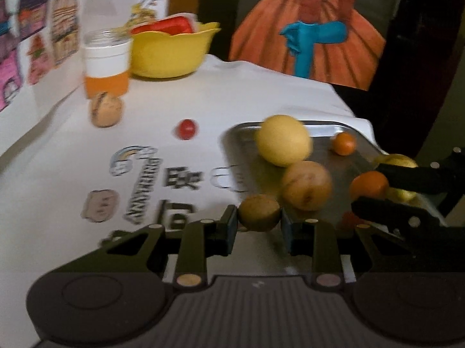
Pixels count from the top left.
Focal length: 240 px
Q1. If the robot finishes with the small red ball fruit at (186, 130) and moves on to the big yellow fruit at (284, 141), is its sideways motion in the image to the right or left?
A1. right

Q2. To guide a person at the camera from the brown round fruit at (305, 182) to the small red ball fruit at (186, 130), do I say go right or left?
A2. left

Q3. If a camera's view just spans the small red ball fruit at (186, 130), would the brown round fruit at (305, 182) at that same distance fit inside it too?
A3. no

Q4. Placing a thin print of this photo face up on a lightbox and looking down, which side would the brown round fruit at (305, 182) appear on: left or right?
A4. right

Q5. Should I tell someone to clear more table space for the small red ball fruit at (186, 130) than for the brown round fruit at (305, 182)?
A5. no

